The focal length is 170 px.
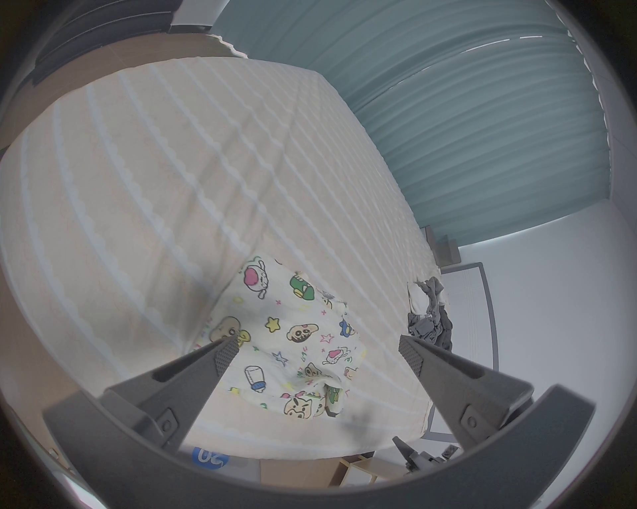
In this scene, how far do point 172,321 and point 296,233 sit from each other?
0.839 ft

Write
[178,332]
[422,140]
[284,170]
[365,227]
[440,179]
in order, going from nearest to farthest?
[178,332] → [284,170] → [365,227] → [422,140] → [440,179]

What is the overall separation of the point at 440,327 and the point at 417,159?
1.254 meters

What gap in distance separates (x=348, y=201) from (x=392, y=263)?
32.1 cm

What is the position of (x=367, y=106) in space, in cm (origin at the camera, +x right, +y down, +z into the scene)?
(37.0, -112.2, 102.1)

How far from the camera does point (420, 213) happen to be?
4.980 ft

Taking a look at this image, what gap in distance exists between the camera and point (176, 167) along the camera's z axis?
19.7cm

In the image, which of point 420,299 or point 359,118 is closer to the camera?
point 420,299

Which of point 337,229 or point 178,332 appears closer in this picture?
point 178,332

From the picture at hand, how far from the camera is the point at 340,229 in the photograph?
45.7 centimetres

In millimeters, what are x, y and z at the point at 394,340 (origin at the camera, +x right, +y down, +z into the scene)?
(269, 304, 540)

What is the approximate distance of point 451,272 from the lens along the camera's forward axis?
4.748 feet

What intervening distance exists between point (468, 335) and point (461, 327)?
0.294 ft

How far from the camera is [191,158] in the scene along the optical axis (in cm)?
21.6

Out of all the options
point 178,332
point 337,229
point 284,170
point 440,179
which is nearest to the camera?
point 178,332

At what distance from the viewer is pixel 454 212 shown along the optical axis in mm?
1359

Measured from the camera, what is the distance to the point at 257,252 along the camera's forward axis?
0.843 ft

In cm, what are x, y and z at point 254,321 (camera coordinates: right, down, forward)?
(-8.1, 8.6, 20.4)

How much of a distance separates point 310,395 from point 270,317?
14.6 cm

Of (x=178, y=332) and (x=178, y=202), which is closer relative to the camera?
(x=178, y=332)

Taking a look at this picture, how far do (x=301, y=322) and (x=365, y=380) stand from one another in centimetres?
30.9

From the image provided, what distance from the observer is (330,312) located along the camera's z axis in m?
0.278

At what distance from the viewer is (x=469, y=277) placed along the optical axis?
1.273m
